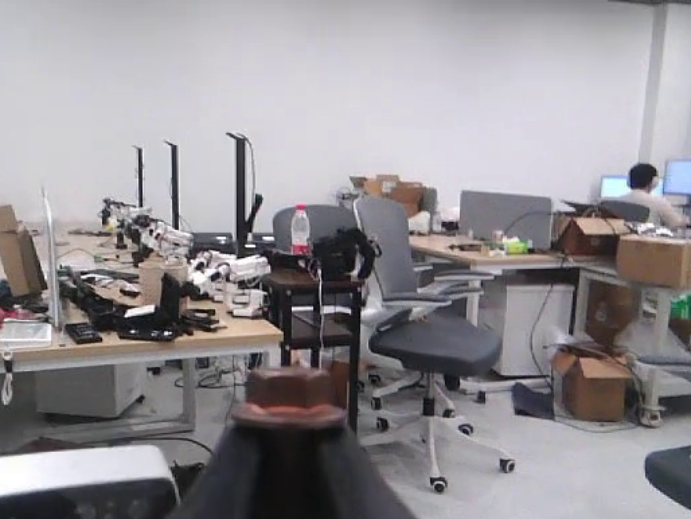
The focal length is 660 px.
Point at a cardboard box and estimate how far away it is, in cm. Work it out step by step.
Location: (594, 382)
Edge pixels: (583, 420), (594, 355)
Size in the image = √((594 − 583)² + (420 − 355)²) = 66 px
Real size ≈ 30.2 cm
Depth = focal length × real size / size in the image = 660 × 30.2 / 66 = 302.0 cm
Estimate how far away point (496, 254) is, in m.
3.37
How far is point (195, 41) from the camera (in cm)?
386.7
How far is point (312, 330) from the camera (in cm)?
211.4
